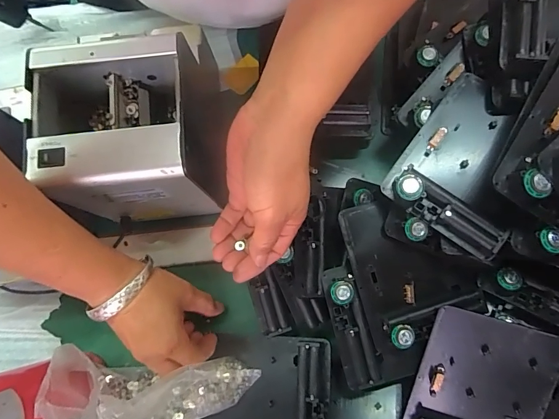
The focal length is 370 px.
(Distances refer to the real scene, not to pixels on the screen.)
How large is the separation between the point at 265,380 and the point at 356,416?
0.317ft

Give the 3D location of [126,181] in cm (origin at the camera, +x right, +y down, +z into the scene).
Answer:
(-12.0, -2.1, 30.6)

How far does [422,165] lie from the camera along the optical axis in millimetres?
321

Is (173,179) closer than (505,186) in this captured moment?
No

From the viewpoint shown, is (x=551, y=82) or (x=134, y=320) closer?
(x=551, y=82)

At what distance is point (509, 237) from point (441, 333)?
101 millimetres

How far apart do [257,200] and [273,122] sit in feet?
0.180

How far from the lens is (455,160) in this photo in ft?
1.034

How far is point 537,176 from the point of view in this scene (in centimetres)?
24.1

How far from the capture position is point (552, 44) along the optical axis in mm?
284

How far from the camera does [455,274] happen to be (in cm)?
33.8

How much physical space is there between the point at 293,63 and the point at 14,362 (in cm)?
43.6

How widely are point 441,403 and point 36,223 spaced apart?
13.82 inches

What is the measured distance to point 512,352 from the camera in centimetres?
30.5

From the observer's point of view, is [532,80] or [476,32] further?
[476,32]

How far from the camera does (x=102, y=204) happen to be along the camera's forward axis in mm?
385

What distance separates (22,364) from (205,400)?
0.213 metres

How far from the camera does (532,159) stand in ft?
0.812

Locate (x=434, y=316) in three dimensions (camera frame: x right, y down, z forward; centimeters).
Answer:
(13.8, 9.5, 32.0)

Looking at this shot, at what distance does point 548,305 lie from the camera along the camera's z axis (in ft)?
0.994

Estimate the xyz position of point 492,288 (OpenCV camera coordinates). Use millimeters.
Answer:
(194, 72, 326)

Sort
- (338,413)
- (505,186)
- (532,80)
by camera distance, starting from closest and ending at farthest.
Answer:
1. (505,186)
2. (532,80)
3. (338,413)

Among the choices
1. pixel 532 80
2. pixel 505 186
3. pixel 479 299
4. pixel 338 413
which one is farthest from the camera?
pixel 338 413
